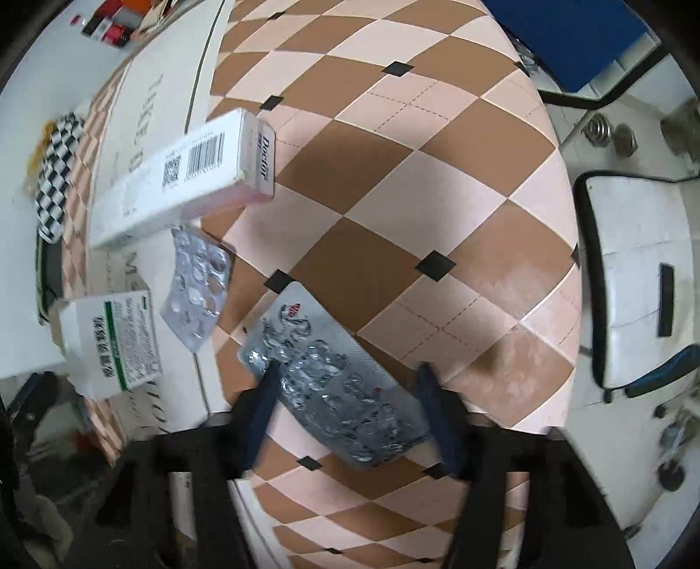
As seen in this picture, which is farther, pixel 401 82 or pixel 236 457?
pixel 401 82

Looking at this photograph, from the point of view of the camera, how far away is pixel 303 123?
13.7cm

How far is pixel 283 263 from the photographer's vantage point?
5.95 inches

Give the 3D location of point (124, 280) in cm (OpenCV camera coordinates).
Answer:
(-23.3, -1.7, 20.6)

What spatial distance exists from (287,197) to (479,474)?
0.506 ft

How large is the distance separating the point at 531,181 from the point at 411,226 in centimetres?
7.3

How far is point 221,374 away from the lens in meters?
0.18

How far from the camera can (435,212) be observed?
0.12 metres

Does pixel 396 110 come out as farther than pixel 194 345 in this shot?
No

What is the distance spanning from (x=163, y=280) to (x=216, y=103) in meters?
0.15

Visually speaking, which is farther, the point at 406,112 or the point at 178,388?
the point at 178,388

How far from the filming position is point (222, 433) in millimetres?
65

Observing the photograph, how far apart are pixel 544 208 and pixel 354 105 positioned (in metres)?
0.12

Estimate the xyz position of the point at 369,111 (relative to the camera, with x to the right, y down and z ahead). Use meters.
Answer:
(0.011, -0.104, 0.125)

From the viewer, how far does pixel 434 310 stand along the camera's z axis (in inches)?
5.17

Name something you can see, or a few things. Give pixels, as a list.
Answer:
- large silver blister pack (337, 381)
- bench (633, 270)

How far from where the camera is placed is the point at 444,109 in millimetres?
115

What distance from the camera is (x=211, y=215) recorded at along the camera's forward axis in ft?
0.54
